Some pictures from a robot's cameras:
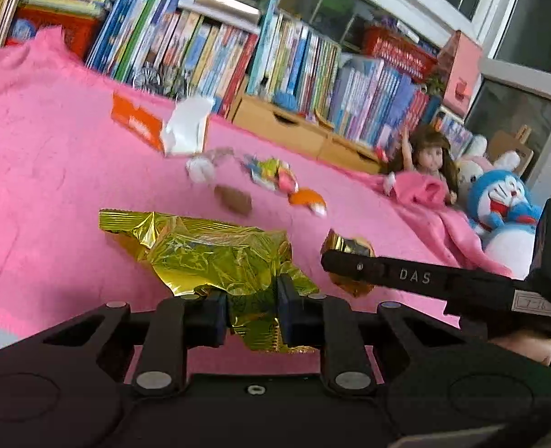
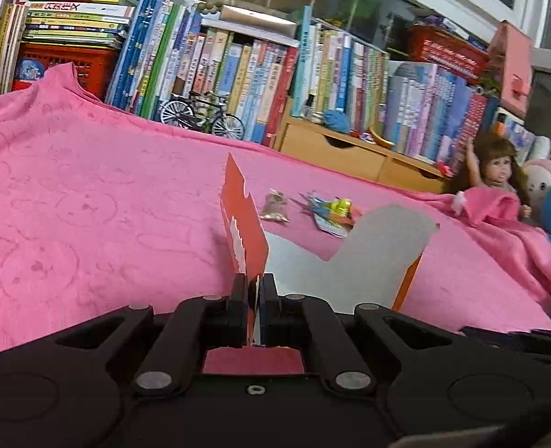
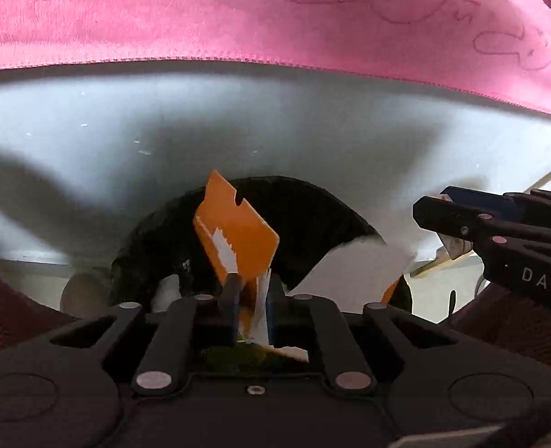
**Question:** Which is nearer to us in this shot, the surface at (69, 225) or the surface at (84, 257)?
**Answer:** The surface at (69, 225).

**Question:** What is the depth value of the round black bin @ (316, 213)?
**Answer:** 15.5 inches.

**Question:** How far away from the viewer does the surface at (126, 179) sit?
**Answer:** 14.3 inches.

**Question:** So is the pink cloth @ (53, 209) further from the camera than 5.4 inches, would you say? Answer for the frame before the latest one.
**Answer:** Yes.

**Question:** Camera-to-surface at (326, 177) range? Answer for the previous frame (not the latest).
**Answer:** 25.9 inches.

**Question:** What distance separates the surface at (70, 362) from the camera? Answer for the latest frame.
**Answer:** 2.3 inches.

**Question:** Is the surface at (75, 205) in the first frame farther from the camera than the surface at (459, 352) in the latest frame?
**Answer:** Yes.

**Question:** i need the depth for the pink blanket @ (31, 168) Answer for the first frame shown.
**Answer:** 10.7 inches.

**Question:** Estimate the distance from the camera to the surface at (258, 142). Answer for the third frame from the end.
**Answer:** 29.8 inches.

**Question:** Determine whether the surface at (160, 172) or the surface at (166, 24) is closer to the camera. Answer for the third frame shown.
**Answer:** The surface at (166, 24).

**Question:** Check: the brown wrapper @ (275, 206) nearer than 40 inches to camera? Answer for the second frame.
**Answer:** Yes.

